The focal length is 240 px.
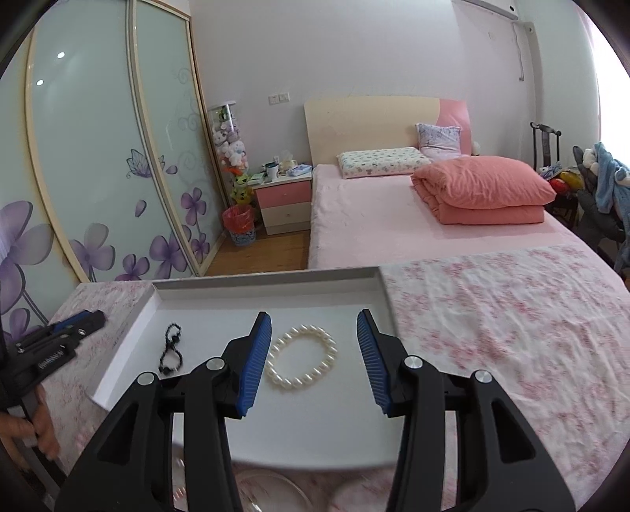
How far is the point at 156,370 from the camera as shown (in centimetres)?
21.6

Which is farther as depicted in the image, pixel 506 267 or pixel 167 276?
pixel 167 276

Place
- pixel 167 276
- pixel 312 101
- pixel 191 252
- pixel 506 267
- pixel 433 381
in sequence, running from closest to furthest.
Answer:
pixel 433 381 < pixel 506 267 < pixel 167 276 < pixel 191 252 < pixel 312 101

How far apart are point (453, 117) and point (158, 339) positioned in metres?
2.42

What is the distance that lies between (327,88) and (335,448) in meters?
2.19

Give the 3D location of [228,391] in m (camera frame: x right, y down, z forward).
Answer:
(-0.028, 0.044, 0.066)

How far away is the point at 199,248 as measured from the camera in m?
1.72

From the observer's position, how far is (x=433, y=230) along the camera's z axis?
96.4cm

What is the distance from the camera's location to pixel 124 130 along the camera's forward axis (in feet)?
2.99

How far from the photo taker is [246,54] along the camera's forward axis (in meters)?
1.50

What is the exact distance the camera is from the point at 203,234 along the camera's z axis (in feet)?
5.91

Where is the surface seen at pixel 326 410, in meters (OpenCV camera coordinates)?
(0.010, 0.129, 0.174)

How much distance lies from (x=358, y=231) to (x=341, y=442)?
940 mm

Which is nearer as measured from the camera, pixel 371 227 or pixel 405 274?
pixel 405 274

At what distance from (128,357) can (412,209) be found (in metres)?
1.23

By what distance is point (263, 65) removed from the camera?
1.57 metres

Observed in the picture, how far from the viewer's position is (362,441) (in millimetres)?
145

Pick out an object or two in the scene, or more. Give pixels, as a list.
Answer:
- thin black beaded bracelet (171,351)
